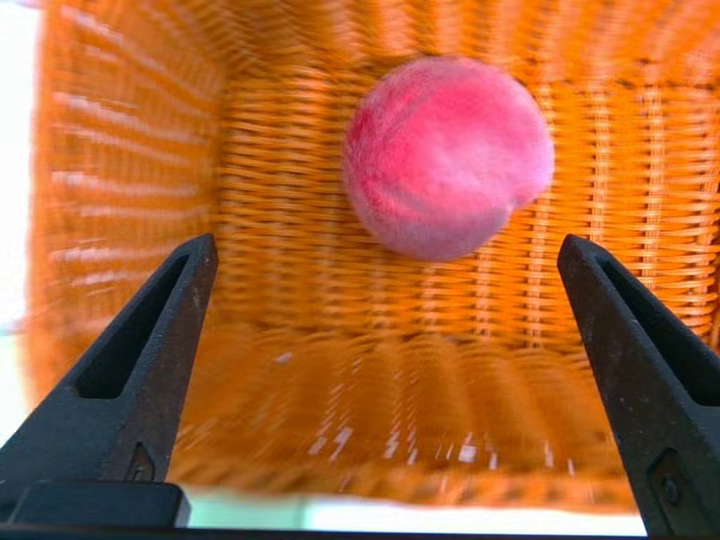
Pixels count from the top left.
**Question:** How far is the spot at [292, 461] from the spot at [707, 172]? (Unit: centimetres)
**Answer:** About 20.4 centimetres.

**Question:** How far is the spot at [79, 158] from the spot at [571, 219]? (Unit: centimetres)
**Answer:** About 19.4 centimetres.

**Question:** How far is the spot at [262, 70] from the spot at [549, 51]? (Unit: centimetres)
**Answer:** About 12.2 centimetres.

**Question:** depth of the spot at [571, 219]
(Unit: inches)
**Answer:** About 8.4 inches.

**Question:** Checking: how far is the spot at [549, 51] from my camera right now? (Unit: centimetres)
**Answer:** About 20.1 centimetres.

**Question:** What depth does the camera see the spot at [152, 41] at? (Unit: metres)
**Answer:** About 0.180 metres.

